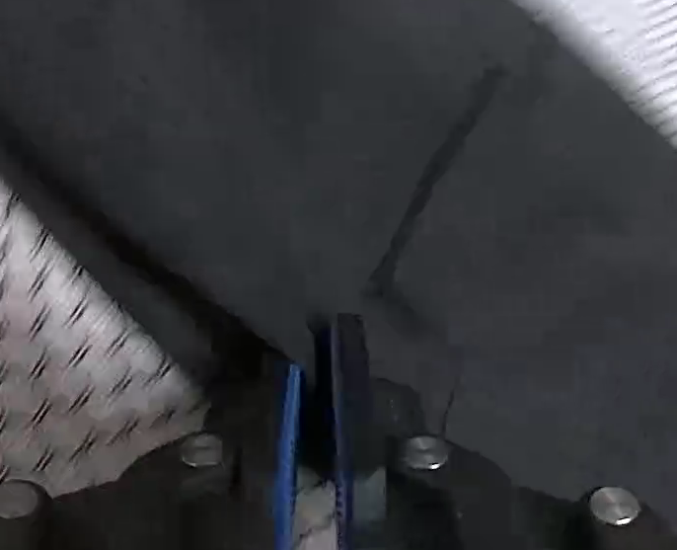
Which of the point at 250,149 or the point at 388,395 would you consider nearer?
the point at 388,395

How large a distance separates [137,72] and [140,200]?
0.04 meters

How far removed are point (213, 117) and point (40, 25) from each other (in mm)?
59

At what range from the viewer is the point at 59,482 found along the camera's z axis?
0.12 m

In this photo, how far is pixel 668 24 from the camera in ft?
1.20

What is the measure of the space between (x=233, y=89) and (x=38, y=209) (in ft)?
0.23

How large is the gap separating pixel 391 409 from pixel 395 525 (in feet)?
0.08

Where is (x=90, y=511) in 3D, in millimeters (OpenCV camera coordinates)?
(-33, 33, 73)

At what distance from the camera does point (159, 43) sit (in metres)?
0.17

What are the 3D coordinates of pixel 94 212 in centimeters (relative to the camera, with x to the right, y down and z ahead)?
(-5.9, -1.4, 13.8)

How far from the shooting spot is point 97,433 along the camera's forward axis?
0.12m

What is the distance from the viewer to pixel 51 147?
5.49 inches

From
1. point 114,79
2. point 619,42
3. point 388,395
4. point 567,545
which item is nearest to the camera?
point 567,545

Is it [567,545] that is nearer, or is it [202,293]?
[567,545]

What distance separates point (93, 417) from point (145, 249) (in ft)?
0.14

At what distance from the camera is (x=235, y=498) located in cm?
8.2

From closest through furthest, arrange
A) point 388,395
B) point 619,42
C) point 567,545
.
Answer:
1. point 567,545
2. point 388,395
3. point 619,42

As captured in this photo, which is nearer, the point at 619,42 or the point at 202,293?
the point at 202,293

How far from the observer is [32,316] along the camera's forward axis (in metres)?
0.13

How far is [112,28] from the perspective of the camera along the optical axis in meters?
0.16

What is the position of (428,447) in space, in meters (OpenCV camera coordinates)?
(0.014, 0.027, 0.090)

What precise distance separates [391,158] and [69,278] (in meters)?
0.10

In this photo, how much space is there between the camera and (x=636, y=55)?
0.32m
